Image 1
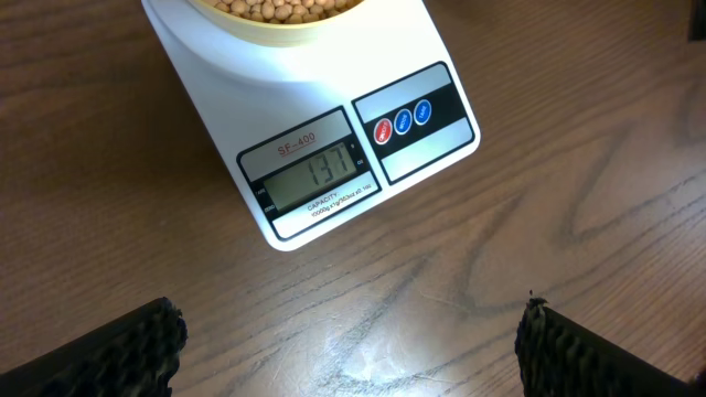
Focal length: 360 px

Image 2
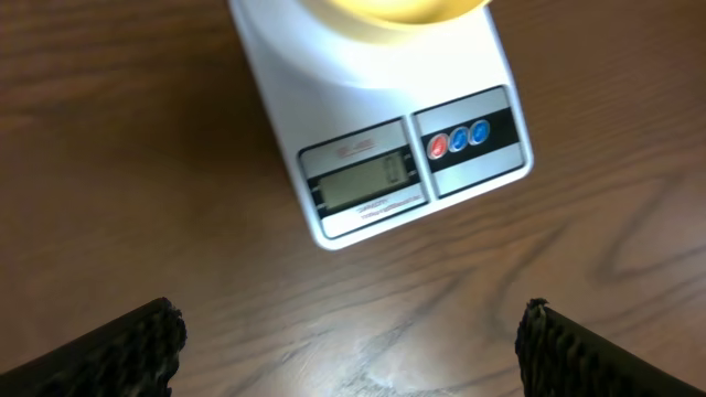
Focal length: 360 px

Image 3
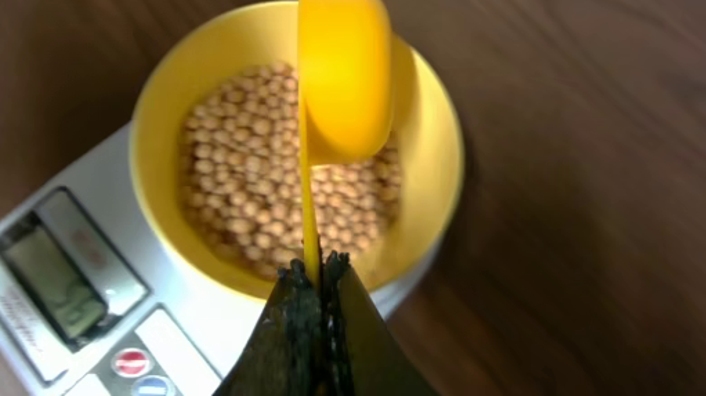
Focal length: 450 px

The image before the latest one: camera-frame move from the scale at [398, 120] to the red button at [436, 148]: 24 mm right, 16 mm down and 6 mm forward
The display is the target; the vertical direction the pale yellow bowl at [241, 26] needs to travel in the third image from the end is down.
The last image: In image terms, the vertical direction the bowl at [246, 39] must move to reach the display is down.
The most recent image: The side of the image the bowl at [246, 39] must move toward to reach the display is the left.
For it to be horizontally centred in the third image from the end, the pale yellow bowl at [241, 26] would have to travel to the right.
